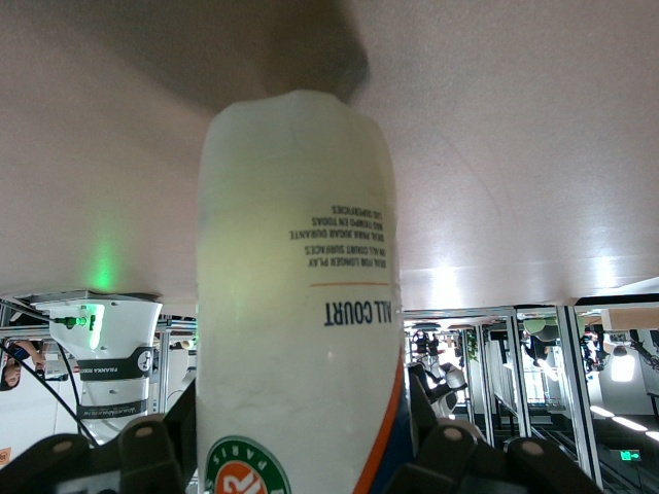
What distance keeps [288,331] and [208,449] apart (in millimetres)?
43

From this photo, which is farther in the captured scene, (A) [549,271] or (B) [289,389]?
(A) [549,271]

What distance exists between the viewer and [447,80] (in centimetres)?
15.3

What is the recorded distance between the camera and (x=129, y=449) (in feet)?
0.342

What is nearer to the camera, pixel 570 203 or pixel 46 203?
pixel 46 203

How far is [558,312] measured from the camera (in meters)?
1.382

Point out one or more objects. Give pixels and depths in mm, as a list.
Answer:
- can [299, 298]: 108 mm

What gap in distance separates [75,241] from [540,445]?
393 millimetres

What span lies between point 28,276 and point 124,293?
199mm

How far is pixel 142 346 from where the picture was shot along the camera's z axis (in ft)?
2.414

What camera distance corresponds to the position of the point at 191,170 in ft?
0.732

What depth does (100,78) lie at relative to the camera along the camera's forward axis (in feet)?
0.475

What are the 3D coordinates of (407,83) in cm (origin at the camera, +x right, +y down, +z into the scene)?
(2.9, -6.5, 15.4)

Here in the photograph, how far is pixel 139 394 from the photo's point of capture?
28.36 inches

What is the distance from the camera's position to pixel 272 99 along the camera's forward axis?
0.123m

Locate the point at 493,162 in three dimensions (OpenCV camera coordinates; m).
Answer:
(0.091, -0.051, 0.225)

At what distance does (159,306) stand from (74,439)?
73.2 cm

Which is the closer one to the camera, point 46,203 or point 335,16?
point 335,16
